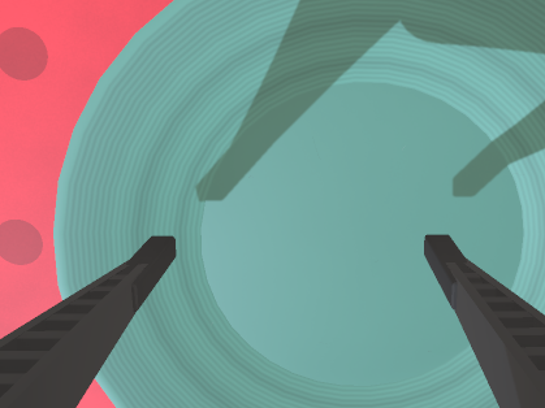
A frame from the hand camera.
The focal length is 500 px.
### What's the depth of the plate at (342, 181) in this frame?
180 mm

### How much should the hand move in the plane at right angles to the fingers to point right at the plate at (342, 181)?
15 mm right and 17 mm up

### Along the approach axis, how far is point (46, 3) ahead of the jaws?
22 mm

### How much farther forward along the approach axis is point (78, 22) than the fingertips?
22 mm

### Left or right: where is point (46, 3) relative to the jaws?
left

